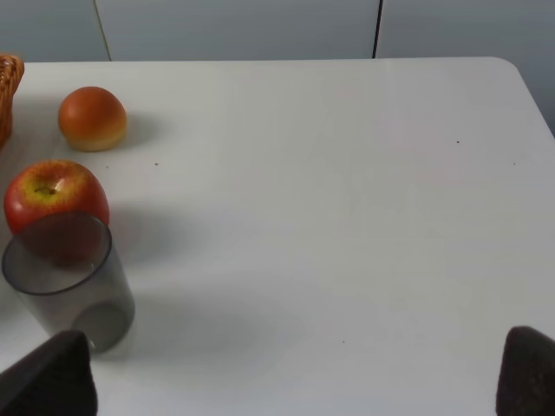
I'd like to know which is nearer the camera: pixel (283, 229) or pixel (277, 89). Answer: Pixel (283, 229)
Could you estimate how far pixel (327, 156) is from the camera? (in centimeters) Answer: 54.4 cm
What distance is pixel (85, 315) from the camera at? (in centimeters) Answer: 35.2 cm
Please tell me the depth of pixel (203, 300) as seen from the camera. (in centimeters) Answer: 43.0 cm
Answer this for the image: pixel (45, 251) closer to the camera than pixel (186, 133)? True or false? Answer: True
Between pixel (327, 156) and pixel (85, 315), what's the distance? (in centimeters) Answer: 29.3 cm
